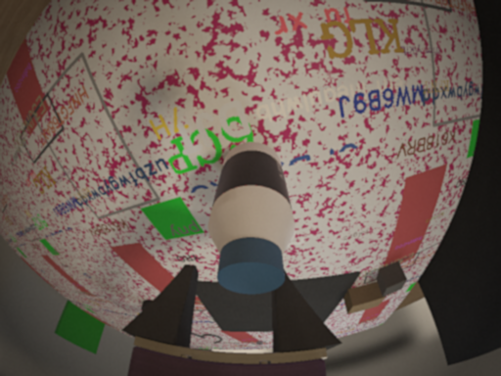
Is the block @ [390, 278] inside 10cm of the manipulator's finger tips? No.
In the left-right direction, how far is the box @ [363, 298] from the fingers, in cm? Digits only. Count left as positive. -20.3
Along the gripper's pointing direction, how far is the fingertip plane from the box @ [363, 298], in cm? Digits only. 4.2
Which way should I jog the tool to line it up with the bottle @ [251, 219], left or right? right
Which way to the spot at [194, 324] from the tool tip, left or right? left
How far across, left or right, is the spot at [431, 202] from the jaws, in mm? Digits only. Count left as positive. -236
